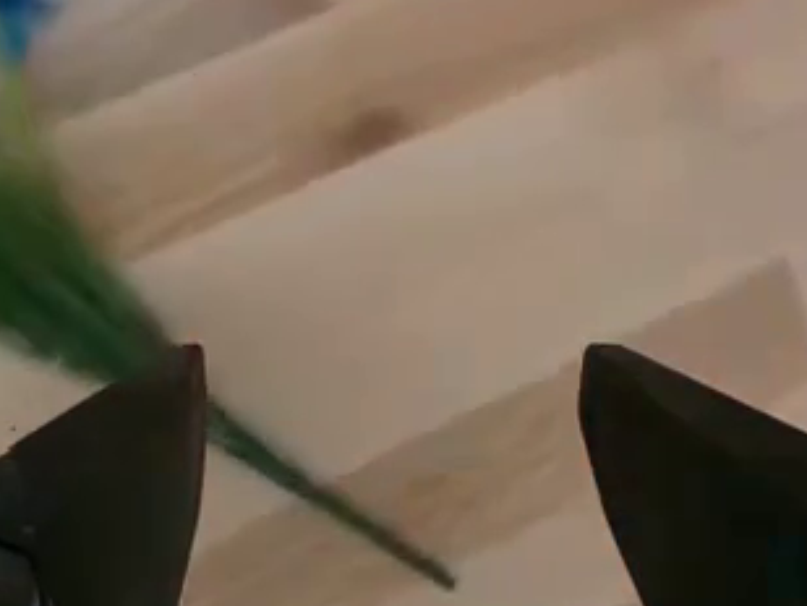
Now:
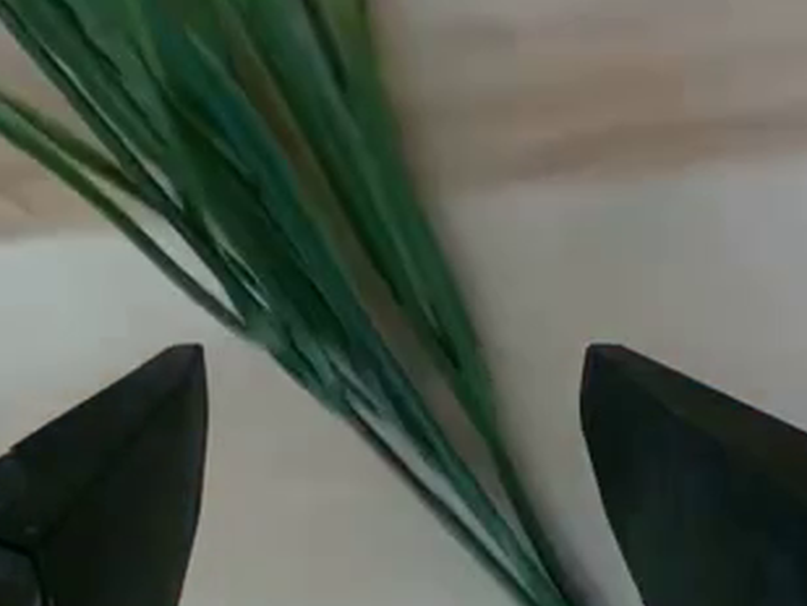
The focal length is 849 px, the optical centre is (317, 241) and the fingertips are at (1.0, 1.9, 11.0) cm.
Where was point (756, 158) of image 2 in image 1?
[238, 212]
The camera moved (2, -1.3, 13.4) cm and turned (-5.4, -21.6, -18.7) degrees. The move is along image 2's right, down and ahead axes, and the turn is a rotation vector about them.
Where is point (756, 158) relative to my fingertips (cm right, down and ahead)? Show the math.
In image 1: (238, 212)
Lens distortion: small
Corrected for the turn = (238, 212) rotated by (5.4, 21.6, 18.7) degrees = (588, 158)
Parallax in x = 588 − 756 = -168 px
Pixels from centre = 588 − 317 = 271 px
Depth = (focal length × move right − pixels from centre × move ahead) ÷ parallax = (849 × 2 − 271 × 13.4) ÷ (-168) = (1698 − 3631.4) ÷ (-168) = -1933.4 ÷ (-168) = 11.5 cm
Right of the camera = (x − centre x) × depth ÷ focal length = (756 − 317) × 11.5 ÷ 849 = 5.9 cm
Down from the camera = (y − centre y) × depth ÷ focal length = (158 − 241) × 11.5 ÷ 849 = -1.1 cm
From the fingertips = (right, down, depth) − fingertips = (5.9, -1.1, 11.5) − (1.0, 1.9, 11.0) = (4.9, -3.0, 0.5) cm
Between the fingers? no
